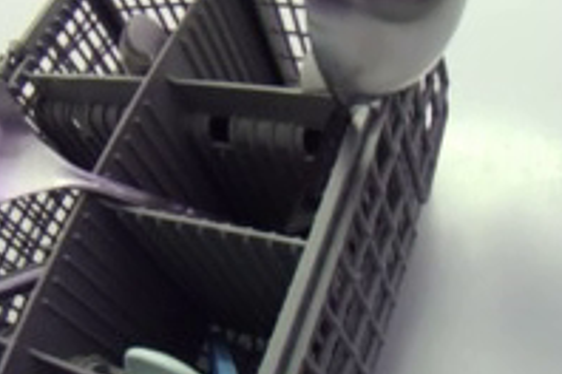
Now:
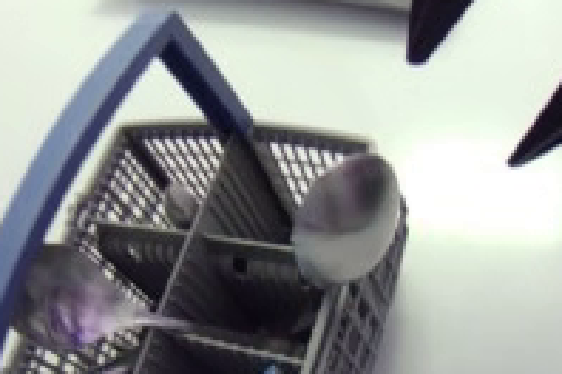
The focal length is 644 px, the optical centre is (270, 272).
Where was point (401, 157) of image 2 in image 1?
hidden
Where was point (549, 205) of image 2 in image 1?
out of view
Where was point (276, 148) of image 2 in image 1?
out of view
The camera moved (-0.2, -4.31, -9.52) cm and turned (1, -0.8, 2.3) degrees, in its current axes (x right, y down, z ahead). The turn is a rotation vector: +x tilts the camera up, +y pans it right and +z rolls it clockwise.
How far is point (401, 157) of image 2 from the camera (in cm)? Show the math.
In image 1: hidden, so can't triangulate
Estimated depth ≈ 42.6 cm
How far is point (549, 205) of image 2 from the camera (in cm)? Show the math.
In image 1: out of view, so can't triangulate
Estimated depth ≈ 37.8 cm
